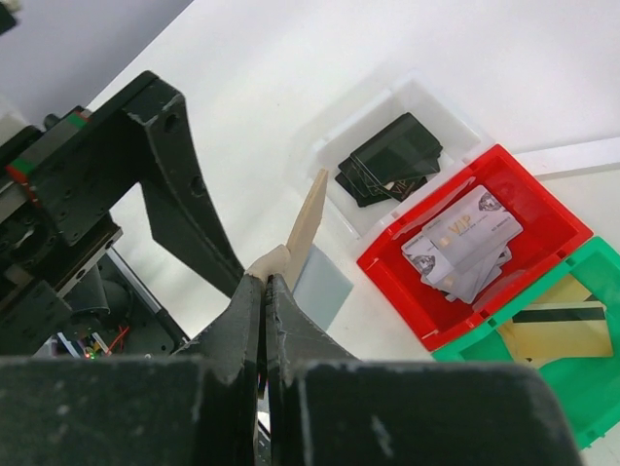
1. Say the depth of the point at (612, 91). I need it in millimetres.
roughly 516 mm
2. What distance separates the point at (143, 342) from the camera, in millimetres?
roughly 499 mm
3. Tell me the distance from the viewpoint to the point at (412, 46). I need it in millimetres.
roughly 560 mm
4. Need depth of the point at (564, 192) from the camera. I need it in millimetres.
roughly 493 mm
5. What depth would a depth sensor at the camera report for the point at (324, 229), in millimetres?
roughly 514 mm
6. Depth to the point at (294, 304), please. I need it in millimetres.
roughly 112 mm
